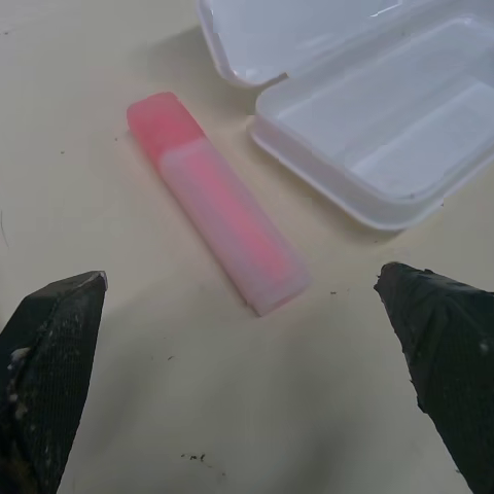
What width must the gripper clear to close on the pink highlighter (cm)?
2.6
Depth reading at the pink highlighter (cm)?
15.3
